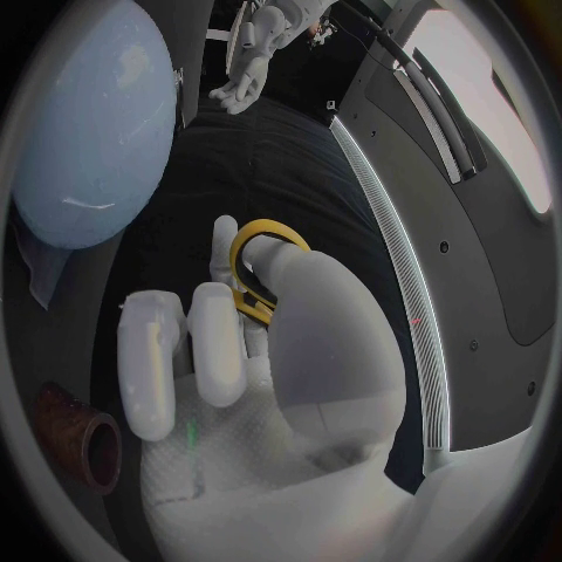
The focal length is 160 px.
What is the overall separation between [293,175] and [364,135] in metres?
1.417

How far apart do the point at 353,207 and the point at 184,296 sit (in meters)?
1.484

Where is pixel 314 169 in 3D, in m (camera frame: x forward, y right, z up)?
(1.324, 0.355, 0.834)

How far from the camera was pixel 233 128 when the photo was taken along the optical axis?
1.101 m

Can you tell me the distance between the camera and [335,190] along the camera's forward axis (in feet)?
4.366

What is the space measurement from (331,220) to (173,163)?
1113mm

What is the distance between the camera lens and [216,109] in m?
1.168

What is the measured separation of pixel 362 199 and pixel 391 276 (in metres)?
0.776

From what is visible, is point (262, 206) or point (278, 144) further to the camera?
point (278, 144)

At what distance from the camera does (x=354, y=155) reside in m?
1.745

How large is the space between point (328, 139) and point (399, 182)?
1.254 meters

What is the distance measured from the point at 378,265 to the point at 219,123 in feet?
5.534

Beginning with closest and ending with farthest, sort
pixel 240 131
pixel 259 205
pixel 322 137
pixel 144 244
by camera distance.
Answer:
pixel 144 244 → pixel 259 205 → pixel 240 131 → pixel 322 137

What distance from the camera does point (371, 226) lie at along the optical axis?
1.376 metres

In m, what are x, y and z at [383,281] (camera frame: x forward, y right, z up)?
(1.118, 0.871, -0.011)

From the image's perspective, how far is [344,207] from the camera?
4.178 feet

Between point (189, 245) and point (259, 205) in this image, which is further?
point (259, 205)

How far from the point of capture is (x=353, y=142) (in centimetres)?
175.5

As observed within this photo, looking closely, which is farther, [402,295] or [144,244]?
[402,295]

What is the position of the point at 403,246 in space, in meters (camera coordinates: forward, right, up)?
(1.159, 1.158, 0.246)

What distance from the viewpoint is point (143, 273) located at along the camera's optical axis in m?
0.489

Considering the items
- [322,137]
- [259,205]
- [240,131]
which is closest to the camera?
[259,205]

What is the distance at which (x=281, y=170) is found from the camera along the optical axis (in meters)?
1.090
